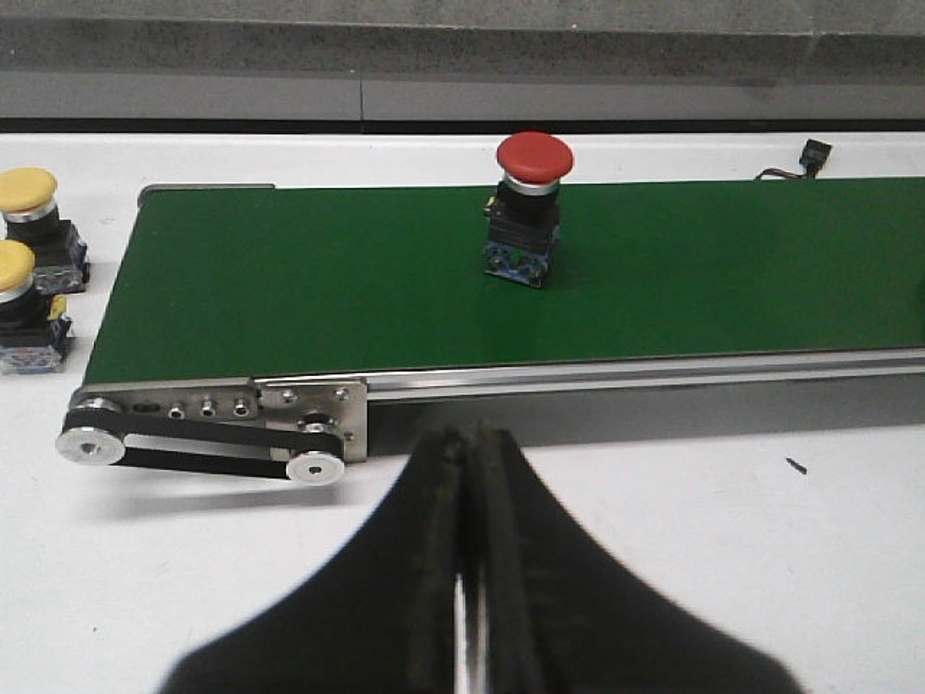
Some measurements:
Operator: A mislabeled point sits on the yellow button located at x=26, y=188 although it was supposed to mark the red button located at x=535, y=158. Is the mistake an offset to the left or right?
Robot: Left
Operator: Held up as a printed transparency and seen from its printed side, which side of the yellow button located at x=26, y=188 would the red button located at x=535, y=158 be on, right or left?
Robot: Right
